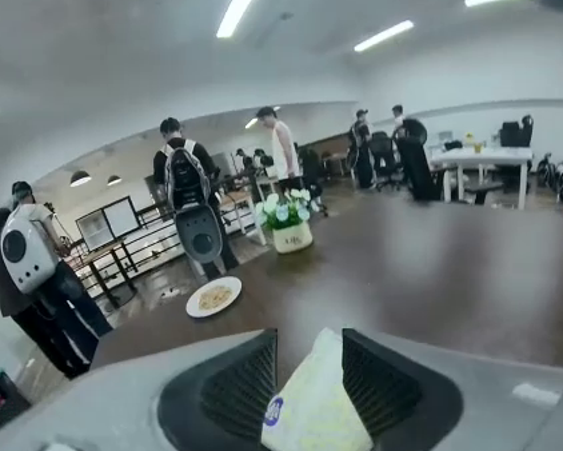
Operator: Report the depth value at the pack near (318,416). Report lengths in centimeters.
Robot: Somewhere near 18.5cm.
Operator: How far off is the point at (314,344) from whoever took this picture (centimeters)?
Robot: It's about 29.7cm away.
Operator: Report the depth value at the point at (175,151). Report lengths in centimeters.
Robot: Approximately 150.1cm.
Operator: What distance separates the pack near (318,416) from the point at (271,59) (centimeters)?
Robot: My estimate is 516.9cm.
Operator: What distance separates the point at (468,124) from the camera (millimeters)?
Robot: Around 2992mm.
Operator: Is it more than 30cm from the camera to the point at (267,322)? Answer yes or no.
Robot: Yes.
